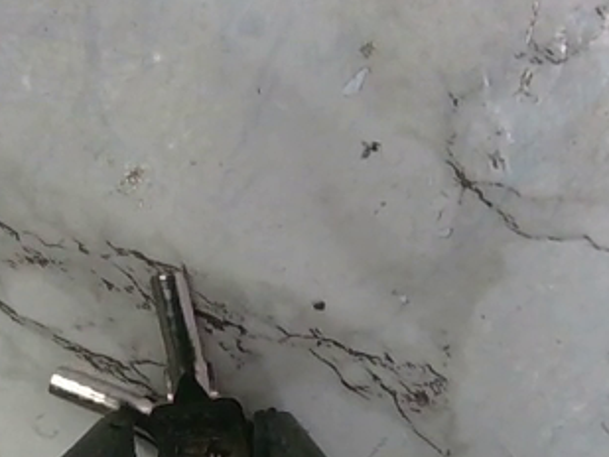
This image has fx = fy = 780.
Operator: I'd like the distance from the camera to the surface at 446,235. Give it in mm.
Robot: 134 millimetres
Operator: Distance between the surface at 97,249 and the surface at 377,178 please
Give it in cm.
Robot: 5.1 centimetres
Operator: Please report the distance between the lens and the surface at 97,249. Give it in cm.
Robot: 13.8 centimetres
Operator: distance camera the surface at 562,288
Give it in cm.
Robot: 13.5 centimetres
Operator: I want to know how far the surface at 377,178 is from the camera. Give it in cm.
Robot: 13.1 centimetres
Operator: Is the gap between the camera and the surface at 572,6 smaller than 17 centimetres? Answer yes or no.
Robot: yes
